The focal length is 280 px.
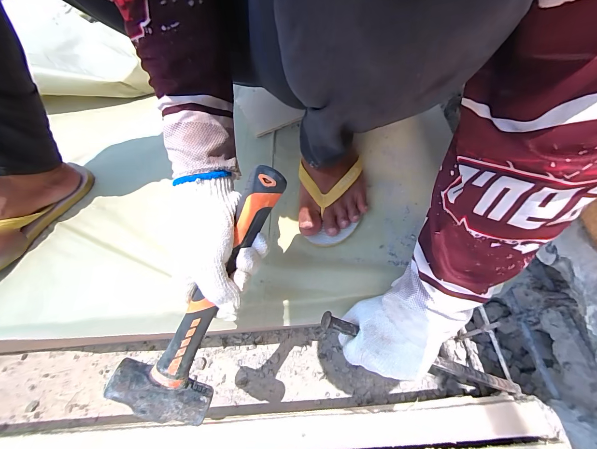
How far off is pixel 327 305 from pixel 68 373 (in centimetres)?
60.6

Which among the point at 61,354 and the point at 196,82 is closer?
the point at 196,82

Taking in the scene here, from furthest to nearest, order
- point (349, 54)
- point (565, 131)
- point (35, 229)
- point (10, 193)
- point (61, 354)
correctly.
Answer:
point (61, 354), point (35, 229), point (10, 193), point (565, 131), point (349, 54)

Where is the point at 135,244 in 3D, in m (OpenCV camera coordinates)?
(-0.260, 0.031, 0.447)

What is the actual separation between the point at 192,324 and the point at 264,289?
0.388 ft

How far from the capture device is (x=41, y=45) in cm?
60.8

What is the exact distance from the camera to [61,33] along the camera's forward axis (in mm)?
671

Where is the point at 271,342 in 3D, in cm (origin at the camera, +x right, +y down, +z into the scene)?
(-5.7, 24.9, 59.1)

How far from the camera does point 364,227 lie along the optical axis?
1.426 feet

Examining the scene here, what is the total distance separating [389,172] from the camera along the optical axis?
476mm

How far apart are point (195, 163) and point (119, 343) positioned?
546 mm

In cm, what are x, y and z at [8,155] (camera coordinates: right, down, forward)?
(-38.3, -9.1, 37.0)

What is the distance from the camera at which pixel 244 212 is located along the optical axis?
10.97 inches

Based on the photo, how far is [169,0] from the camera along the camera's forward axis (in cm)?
25.9

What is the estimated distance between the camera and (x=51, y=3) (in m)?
0.74

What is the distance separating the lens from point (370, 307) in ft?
1.12

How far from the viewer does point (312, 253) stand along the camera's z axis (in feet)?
1.36

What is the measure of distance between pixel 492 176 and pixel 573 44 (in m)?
0.09

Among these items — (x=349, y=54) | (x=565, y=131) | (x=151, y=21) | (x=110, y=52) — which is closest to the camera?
(x=349, y=54)

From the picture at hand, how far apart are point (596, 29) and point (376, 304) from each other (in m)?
0.28

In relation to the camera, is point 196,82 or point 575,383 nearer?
point 196,82

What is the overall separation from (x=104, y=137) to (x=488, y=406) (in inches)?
29.06

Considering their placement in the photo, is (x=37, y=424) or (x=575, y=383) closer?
(x=575, y=383)
